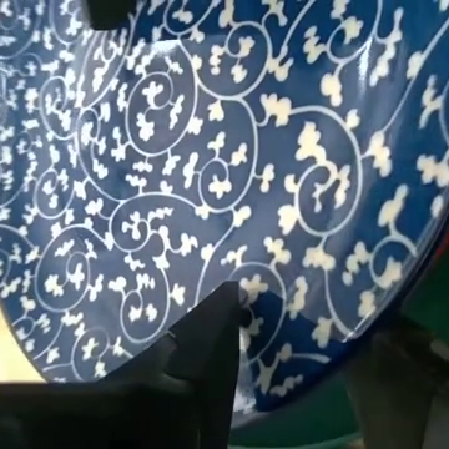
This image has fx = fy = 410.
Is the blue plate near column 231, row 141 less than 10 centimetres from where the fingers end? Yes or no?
yes

